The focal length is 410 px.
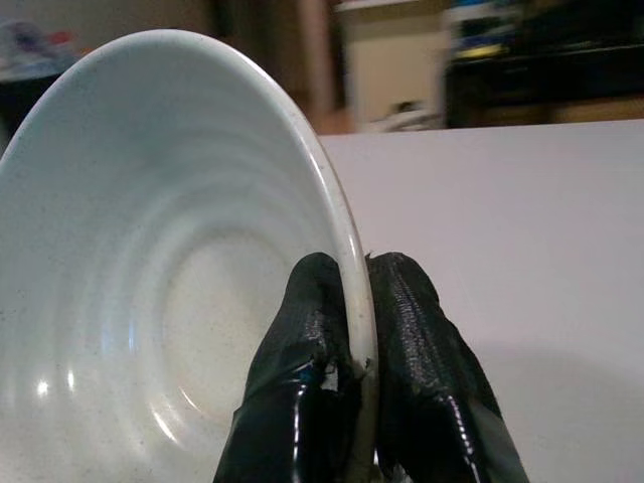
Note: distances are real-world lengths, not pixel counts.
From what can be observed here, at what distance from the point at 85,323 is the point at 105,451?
0.149 feet

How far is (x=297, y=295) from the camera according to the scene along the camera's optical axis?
2.82 inches

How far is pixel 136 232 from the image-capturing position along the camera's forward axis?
0.148 metres

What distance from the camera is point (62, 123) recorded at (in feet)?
0.423

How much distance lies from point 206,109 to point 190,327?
75 millimetres

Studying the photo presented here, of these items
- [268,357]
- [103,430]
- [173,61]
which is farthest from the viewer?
[103,430]

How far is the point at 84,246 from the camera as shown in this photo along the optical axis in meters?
0.150

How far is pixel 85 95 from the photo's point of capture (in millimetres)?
121

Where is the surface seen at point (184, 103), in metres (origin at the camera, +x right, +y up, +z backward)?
(-0.039, 0.037, -0.112)

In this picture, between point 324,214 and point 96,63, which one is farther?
point 96,63

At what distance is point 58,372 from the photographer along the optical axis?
148 millimetres

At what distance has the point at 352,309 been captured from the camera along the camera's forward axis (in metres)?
0.068

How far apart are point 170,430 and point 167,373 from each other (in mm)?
18

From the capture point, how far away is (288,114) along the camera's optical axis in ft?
0.247

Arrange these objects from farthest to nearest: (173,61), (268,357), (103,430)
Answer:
1. (103,430)
2. (173,61)
3. (268,357)

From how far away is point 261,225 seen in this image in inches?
4.88

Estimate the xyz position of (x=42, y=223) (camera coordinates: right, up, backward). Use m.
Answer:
(-0.101, 0.005, -0.145)

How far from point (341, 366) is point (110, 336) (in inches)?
4.84

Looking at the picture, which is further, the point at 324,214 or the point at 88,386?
the point at 88,386

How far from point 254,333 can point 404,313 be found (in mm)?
72

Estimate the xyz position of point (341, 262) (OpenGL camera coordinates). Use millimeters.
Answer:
(3, -4, -70)

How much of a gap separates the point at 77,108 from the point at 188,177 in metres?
0.039

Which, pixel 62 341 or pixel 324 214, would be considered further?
pixel 62 341
